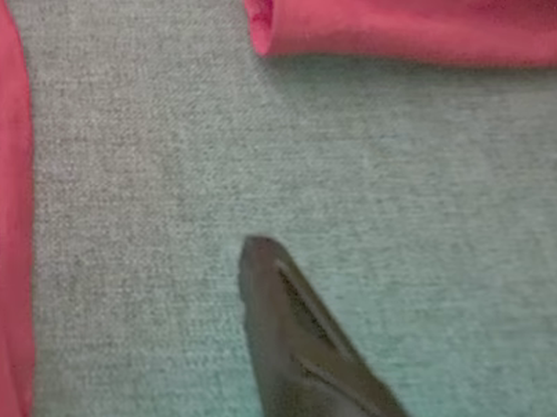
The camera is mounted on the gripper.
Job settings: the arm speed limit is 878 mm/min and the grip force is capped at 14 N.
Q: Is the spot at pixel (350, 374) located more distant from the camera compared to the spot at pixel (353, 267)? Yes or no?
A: No.
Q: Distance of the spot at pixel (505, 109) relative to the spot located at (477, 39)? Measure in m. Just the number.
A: 0.016
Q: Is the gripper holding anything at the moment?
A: No, nothing visible.
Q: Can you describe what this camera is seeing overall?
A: The camera looks at a grey-green surface with a woven, fabric-like texture. Pinkish-red cloth lies along the left edge and across the upper right. A dark, pointed gripper tip reaches in from the bottom.
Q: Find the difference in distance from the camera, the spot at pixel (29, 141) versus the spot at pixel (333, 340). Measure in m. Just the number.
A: 0.037
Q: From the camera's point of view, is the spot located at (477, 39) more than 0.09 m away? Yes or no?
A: Yes.
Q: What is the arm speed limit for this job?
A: The arm speed limit is 878 mm/min.
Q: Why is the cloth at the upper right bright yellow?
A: It isn't yellow; it's pinkish-red.
